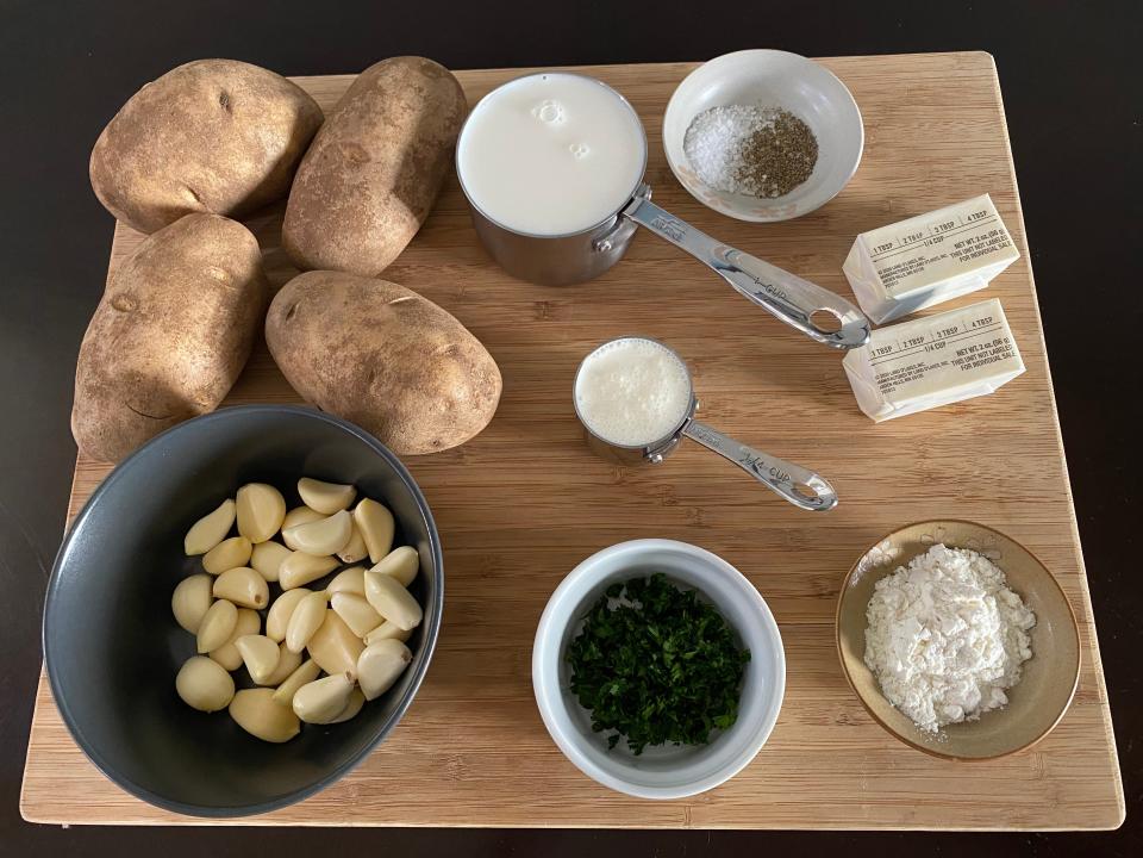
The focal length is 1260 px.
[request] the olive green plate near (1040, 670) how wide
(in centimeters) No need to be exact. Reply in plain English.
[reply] 10 centimetres wide.
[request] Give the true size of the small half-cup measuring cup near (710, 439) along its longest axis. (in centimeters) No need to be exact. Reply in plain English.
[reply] That's around 12 centimetres.
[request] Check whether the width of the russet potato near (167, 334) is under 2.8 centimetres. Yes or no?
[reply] No
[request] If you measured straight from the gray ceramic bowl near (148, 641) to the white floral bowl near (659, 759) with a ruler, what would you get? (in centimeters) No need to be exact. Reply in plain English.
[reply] About 21 centimetres, straight-line.
